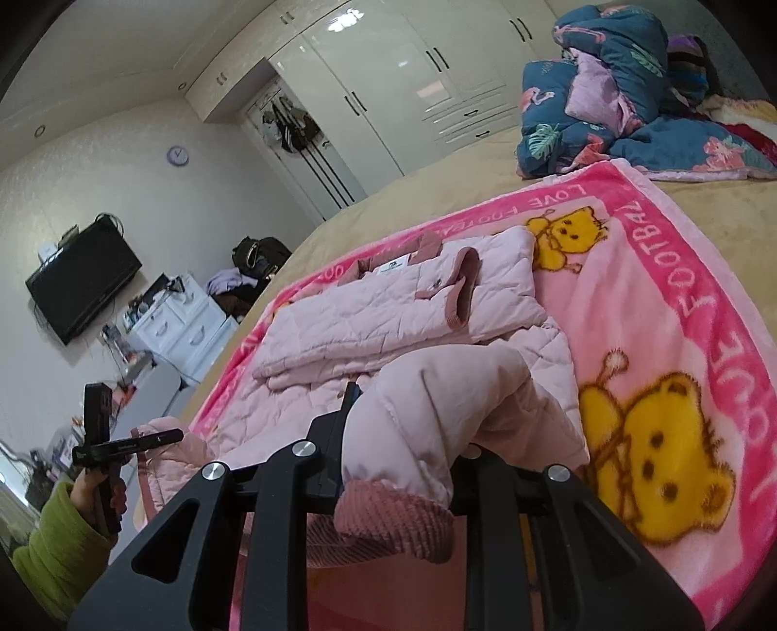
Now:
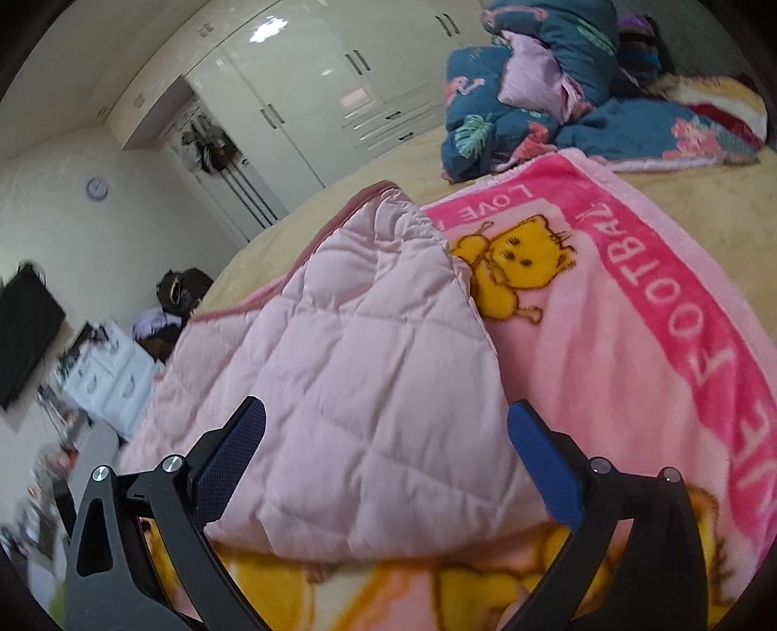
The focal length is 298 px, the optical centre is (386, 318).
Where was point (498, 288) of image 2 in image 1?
[553, 251]
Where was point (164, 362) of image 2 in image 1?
[236, 318]
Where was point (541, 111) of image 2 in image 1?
[599, 124]
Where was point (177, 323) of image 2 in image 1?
[253, 284]
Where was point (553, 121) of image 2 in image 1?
[609, 133]
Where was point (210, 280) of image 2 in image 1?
[287, 251]
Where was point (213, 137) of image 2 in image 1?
[294, 118]
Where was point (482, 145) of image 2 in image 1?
[550, 150]
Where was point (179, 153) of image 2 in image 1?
[260, 130]
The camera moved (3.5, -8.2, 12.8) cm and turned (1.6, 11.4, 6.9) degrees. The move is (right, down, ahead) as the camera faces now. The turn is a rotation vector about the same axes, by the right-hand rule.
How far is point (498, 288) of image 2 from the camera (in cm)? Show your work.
Match in image 1: (553, 251)
Lens distortion: too large to triangulate
Estimated depth ≈ 31.1 cm
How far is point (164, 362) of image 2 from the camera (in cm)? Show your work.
Match in image 1: (236, 318)
Lens distortion: too large to triangulate
Estimated depth ≈ 142.8 cm
